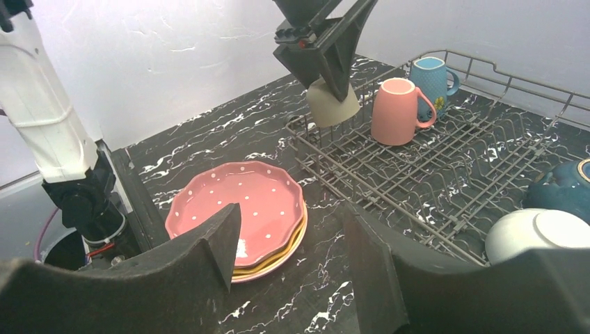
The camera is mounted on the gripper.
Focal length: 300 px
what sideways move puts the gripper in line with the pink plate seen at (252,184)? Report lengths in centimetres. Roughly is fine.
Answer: That's 6 centimetres to the left.
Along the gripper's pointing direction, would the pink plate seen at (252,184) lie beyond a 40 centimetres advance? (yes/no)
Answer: No
